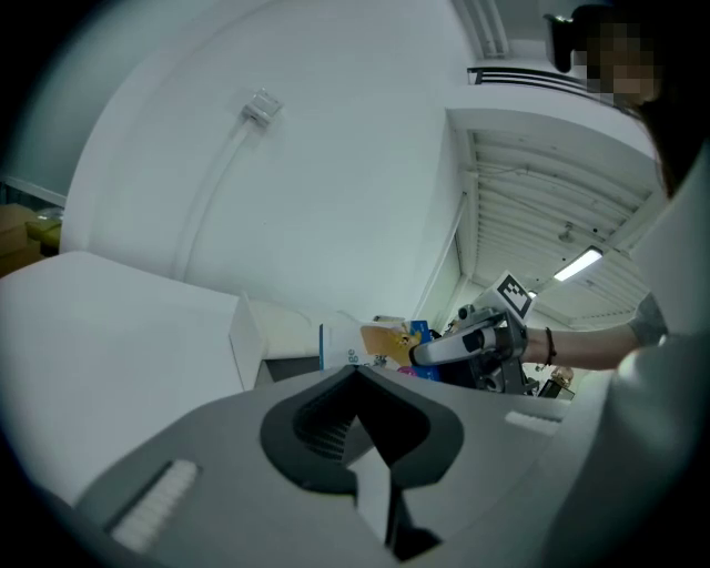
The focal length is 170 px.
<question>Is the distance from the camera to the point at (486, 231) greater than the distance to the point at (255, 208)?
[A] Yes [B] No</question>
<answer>[A]</answer>
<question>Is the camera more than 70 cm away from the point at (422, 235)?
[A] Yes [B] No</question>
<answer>[A]</answer>
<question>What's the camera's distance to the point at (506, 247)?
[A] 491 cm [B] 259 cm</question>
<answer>[B]</answer>
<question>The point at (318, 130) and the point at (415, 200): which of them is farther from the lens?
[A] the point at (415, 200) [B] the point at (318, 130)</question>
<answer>[A]</answer>
